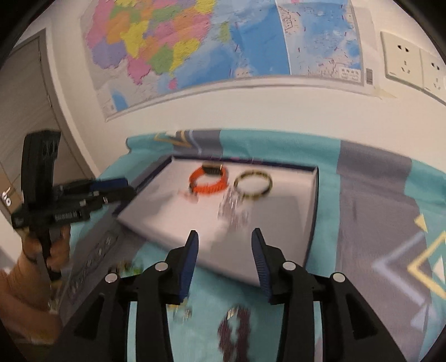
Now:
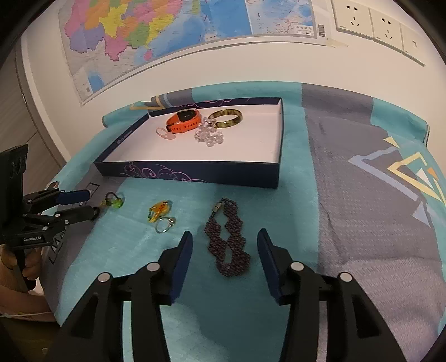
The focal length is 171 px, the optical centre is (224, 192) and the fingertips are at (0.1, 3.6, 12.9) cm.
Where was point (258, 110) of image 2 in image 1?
[291, 176]
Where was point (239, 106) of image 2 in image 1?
[270, 167]
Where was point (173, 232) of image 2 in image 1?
[190, 325]
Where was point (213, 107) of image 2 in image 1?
[242, 163]
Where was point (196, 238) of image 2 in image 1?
[210, 336]
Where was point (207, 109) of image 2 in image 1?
[235, 164]
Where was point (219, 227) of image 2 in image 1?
[230, 330]
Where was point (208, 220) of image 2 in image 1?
[222, 322]
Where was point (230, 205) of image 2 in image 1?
[244, 312]
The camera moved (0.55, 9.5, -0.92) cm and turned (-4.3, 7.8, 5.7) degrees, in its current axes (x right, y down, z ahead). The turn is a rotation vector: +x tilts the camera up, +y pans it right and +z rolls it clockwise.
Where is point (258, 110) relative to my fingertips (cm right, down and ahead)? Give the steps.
In image 1: (291, 176)
Lens distortion: too large to triangulate
Depth ≈ 27.7 cm
Right of the camera ≈ 6.1 cm
Down from the camera ≈ -14.7 cm
Offset = (right, down, depth) - fingertips = (6.1, -14.7, 27.7) - (0.1, 3.6, 12.9) = (6.0, -18.3, 14.8) cm
Between the fingers? no
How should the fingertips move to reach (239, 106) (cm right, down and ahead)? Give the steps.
In image 1: (270, 167)
Lens distortion: too large to triangulate
Depth ≈ 28.4 cm
Right of the camera ≈ 2.7 cm
Down from the camera ≈ -15.8 cm
Offset = (right, down, depth) - fingertips = (2.7, -15.8, 28.4) - (0.1, 3.6, 12.9) = (2.6, -19.4, 15.5) cm
Between the fingers? no
